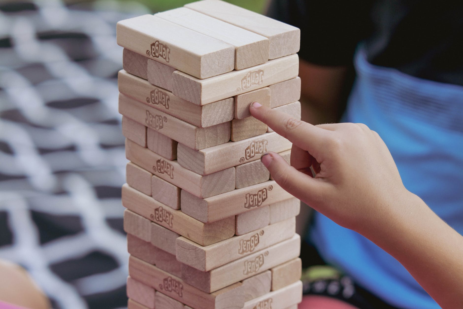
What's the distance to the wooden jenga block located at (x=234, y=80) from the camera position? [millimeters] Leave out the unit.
489
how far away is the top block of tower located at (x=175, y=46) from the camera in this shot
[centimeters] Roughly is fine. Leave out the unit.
48
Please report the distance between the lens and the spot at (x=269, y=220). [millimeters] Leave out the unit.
540
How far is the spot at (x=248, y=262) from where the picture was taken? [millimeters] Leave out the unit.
532
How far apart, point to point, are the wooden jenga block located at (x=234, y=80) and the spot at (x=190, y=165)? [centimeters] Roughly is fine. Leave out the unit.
6
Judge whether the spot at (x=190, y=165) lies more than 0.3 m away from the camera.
yes
